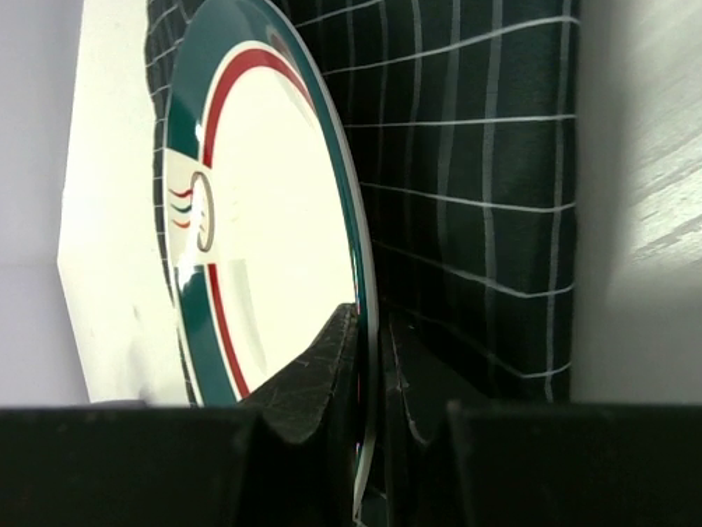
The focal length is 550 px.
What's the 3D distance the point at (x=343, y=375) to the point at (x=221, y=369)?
18.1 cm.

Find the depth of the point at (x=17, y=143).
69.1 cm.

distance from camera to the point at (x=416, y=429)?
6.9 cm.

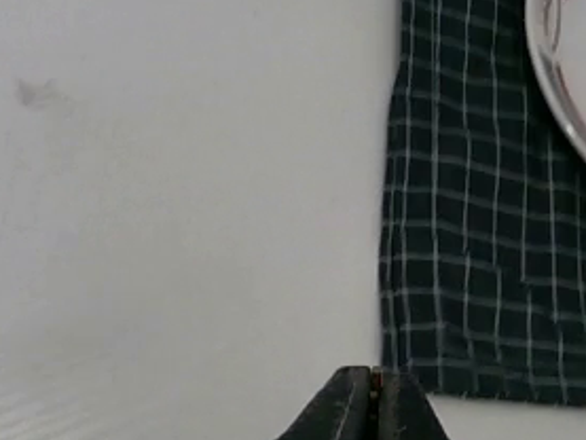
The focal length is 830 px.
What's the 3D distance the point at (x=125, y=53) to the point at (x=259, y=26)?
6.3 cm.

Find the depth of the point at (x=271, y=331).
33.4 cm.

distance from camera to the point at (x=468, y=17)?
42.7 cm.

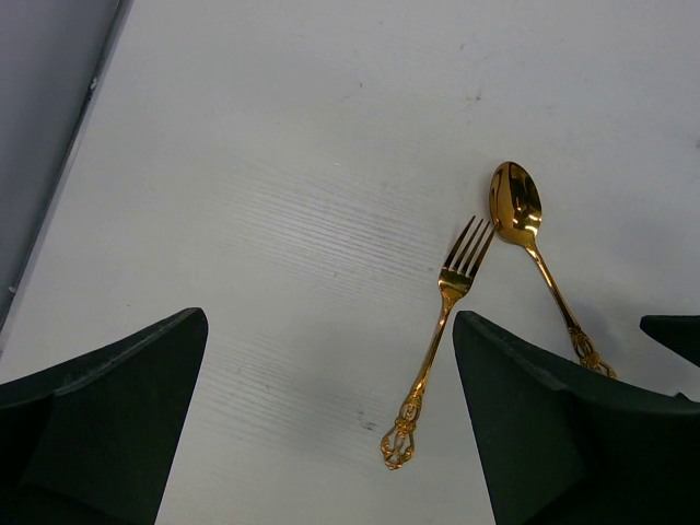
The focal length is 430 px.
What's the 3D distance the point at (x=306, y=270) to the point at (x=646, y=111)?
30.9 cm.

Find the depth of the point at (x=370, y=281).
33.5 cm.

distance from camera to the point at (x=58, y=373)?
8.7 cm.

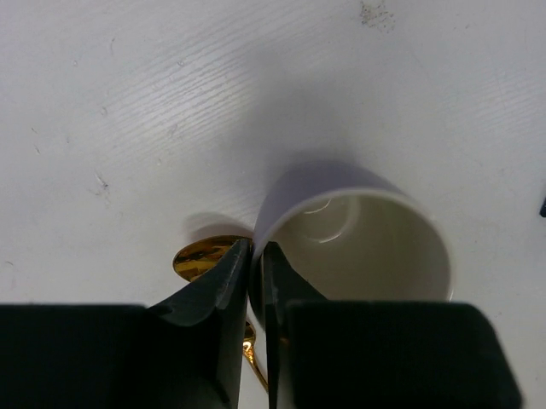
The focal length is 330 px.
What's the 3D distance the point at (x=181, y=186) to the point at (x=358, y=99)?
12.4 cm.

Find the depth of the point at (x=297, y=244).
21.4 cm.

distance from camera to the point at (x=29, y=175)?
21.1 cm.

